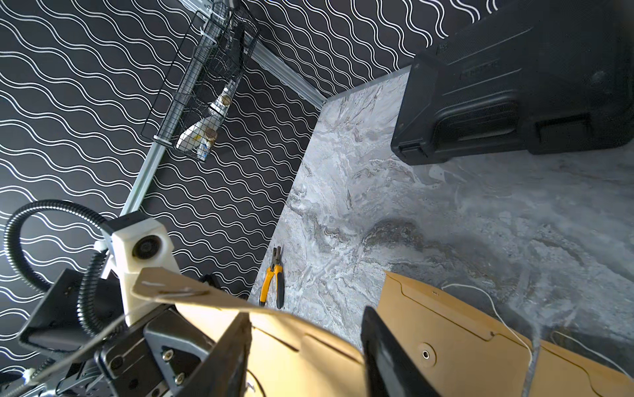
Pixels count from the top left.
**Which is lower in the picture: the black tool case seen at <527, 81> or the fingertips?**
the fingertips

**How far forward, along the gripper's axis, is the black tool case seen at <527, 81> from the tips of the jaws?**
about 0.207 m

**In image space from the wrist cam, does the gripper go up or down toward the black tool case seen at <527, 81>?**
up

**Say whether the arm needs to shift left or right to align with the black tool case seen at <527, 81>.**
right

